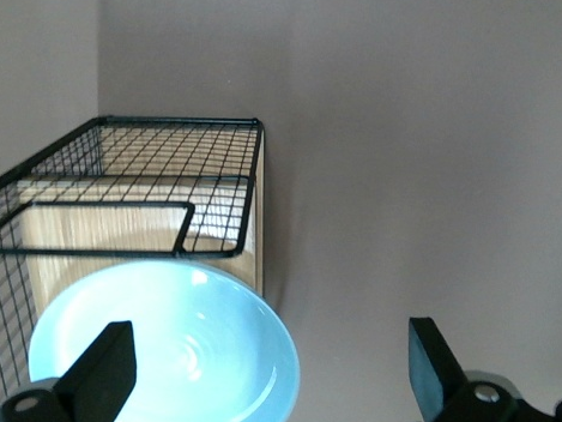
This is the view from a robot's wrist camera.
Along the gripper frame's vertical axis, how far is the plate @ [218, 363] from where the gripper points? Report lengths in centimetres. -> down 10.7
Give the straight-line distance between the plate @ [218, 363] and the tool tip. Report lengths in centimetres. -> 19.6
